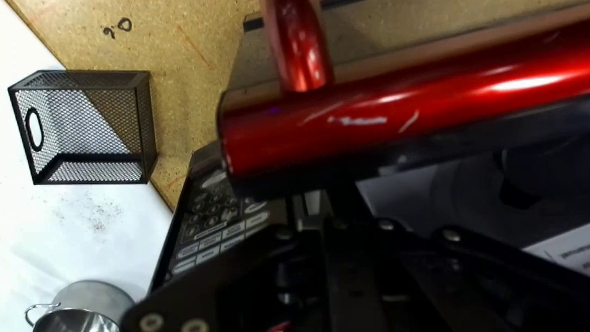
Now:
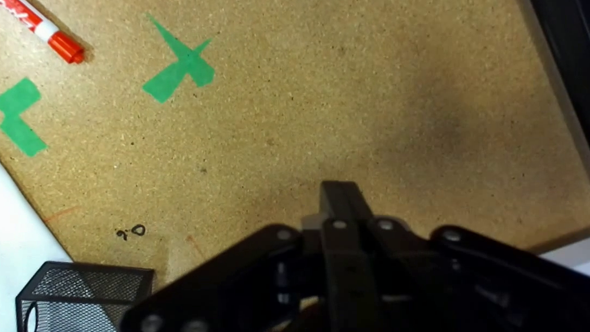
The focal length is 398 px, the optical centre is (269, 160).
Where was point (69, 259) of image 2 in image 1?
[62, 67]
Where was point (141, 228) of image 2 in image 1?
[127, 22]
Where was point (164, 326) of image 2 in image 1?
on the gripper
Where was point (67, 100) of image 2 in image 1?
out of view
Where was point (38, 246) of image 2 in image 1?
[28, 53]
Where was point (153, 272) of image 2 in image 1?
[148, 74]
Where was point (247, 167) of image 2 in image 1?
out of view
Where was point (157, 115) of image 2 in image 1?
out of view
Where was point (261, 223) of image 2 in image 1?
[253, 2]
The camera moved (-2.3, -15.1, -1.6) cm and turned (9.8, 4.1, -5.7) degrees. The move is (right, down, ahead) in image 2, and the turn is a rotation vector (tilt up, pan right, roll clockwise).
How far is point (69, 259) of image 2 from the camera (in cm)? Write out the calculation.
In image 1: (62, 67)
Lens distortion: small
Without the rotation = (62, 67) rotated by (-9.8, -4.1, 5.7) degrees = (38, 113)
Disparity in y = 113 - 259 = -146 px
Pixels from centre = 113 - 160 = -47 px
Depth = (focal length × move down - pixels from centre × move ahead) / disparity = (398 × (-15.1) - (-47) × (-1.6)) / (-146) = (-6009.8 - 75.2) / (-146) = -6085 / (-146) = 41.7 cm
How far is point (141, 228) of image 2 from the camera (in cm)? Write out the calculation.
In image 1: (127, 22)
Lens distortion: small
Without the rotation = (127, 22) rotated by (-9.8, -4.1, 5.7) degrees = (112, 78)
Disparity in y = 78 - 228 = -150 px
Pixels from centre = 78 - 160 = -82 px
Depth = (focal length × move down - pixels from centre × move ahead) / disparity = (398 × (-15.1) - (-82) × (-1.6)) / (-150) = (-6009.8 - 131.2) / (-150) = -6141 / (-150) = 40.9 cm
